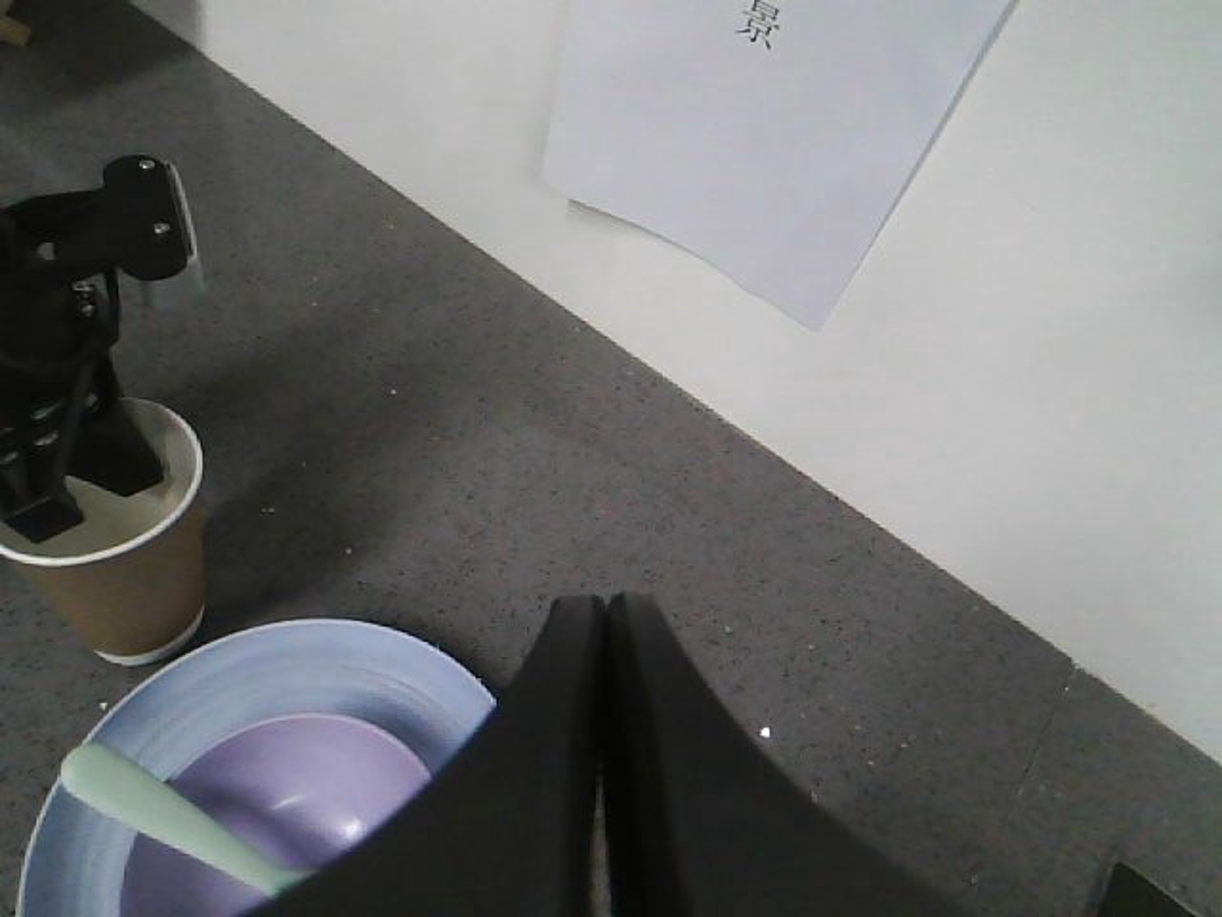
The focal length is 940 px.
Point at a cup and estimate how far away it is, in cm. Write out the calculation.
Position in the image: (121, 574)
Edge pixels: (62, 615), (202, 474)
Size in pixels = √((202 − 62)² + (615 − 474)²) = 199 px
Real size ≈ 9.1 cm
Distance from the camera = focal length × real size ÷ size in pixels = 940 × 9.1 ÷ 199 = 43.0 cm
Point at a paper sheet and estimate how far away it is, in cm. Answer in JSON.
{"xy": [757, 132], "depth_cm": 53.6}
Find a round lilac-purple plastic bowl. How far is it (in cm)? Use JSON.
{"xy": [302, 784], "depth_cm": 45.0}
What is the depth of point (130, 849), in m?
0.386
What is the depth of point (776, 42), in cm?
50.1
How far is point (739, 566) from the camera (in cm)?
61.1
